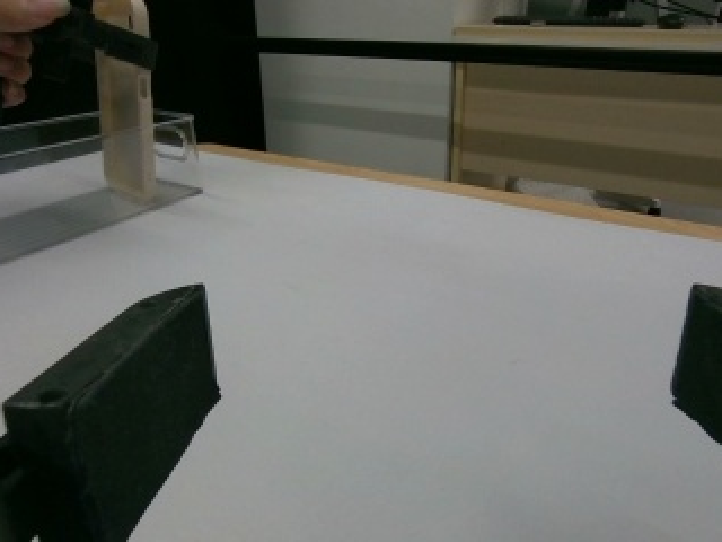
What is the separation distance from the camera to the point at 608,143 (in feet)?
4.344

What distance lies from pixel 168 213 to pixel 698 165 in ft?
4.377

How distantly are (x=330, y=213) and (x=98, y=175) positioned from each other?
7.54 inches

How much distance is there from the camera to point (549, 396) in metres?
0.225

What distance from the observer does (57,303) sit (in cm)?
32.0

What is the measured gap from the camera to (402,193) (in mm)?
484

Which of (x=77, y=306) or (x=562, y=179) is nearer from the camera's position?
(x=77, y=306)

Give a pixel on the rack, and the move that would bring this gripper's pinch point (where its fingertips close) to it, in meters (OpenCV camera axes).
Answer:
(32, 226), offset (-0.268, -0.040, 0.283)

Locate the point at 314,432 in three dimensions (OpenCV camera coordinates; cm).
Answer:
(-1.9, 7.0, 21.4)

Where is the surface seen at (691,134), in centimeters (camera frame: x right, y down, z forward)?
(85.8, -35.4, 120.1)

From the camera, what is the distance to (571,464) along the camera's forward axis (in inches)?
7.47

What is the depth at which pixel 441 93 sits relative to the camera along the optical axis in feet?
4.886

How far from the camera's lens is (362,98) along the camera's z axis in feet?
5.390

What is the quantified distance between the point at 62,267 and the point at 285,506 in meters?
0.274

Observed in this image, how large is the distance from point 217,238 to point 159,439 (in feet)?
1.112

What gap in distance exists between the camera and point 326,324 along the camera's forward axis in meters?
0.287

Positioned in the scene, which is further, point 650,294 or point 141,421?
point 650,294

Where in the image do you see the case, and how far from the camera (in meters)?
[127,111], 0.447 meters

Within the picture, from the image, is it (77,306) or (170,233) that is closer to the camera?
(77,306)
